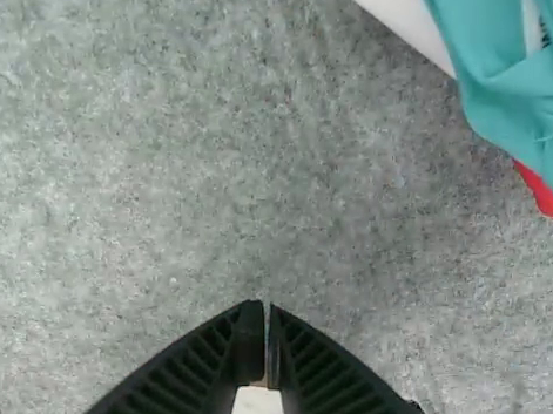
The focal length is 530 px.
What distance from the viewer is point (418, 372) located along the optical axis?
0.759 feet

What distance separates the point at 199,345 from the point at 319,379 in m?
0.03

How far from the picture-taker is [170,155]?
19.9cm

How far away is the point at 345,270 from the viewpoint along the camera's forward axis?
21.3 centimetres

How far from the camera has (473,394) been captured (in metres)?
0.23

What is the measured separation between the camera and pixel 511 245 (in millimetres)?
202

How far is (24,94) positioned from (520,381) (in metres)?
0.23

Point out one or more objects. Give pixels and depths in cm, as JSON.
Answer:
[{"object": "white garment", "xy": [405, 8], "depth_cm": 14.2}]

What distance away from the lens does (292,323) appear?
0.407 ft

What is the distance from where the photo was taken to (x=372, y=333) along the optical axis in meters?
0.23

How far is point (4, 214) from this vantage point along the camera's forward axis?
215 millimetres

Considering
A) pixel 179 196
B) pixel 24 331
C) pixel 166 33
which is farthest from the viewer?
pixel 24 331

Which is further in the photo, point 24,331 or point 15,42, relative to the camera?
point 24,331

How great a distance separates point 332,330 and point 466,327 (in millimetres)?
56

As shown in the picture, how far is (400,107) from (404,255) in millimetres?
59

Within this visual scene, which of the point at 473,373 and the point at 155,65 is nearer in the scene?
the point at 155,65

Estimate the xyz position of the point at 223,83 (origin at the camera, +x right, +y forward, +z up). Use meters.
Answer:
(-0.018, 0.186, 0.043)

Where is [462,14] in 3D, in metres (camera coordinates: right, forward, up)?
(0.044, 0.127, 0.046)
